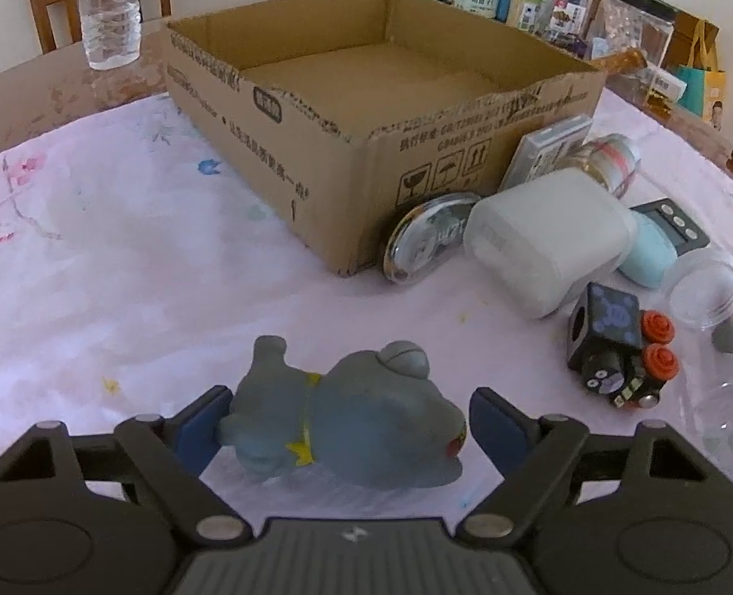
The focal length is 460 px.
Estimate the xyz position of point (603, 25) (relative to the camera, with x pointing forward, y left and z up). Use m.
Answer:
(0.433, -0.297, 0.333)

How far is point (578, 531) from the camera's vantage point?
0.06 m

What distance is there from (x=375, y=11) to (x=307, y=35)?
8.6cm

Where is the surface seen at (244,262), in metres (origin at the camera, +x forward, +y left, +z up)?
(0.216, 0.060, 0.017)

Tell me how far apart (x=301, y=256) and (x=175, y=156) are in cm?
12.7

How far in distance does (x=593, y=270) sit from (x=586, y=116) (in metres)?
0.13

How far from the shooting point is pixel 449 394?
183 millimetres

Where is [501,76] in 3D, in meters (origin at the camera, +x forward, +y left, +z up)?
(0.353, -0.120, 0.193)

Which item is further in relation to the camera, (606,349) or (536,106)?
(536,106)

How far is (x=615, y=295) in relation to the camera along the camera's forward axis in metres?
0.20

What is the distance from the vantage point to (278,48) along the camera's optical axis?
359 millimetres

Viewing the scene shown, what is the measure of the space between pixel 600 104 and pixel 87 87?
537 mm

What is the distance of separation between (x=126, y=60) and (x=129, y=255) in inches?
12.47

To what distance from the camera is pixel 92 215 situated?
8.85 inches

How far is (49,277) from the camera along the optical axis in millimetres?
192

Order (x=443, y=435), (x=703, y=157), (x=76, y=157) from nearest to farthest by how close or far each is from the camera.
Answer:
1. (x=443, y=435)
2. (x=76, y=157)
3. (x=703, y=157)

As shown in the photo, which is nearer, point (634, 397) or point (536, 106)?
point (634, 397)

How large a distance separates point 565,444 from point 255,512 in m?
0.11

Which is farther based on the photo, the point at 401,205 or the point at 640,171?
the point at 640,171

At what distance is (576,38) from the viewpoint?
55.5cm

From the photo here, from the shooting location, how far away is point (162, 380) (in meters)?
0.17

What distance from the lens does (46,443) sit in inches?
2.95

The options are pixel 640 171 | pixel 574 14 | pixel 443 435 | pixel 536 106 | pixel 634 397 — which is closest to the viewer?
pixel 443 435
